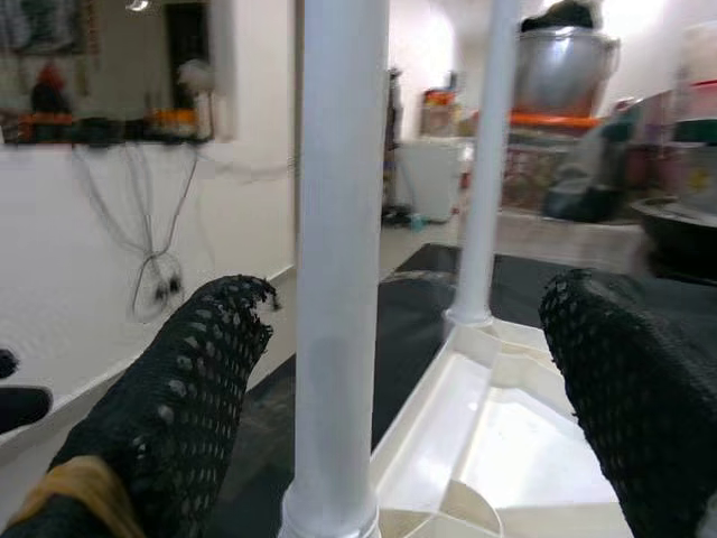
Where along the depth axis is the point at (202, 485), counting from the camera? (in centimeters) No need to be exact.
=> 7 cm.
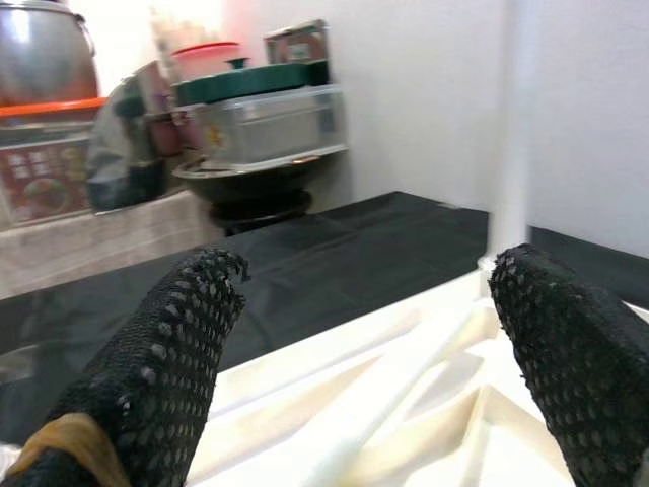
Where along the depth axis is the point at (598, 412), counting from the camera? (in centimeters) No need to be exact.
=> 7 cm.
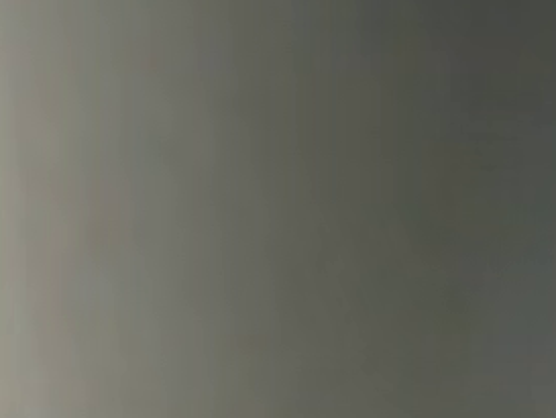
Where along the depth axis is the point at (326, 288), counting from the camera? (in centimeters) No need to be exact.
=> 5 cm.
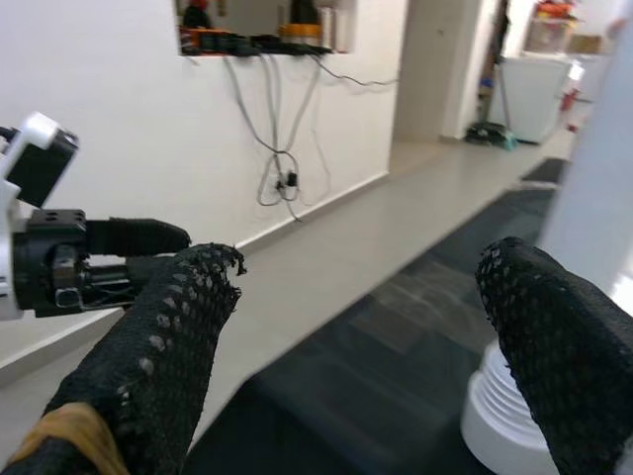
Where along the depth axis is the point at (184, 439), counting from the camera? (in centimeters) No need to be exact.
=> 7 cm.
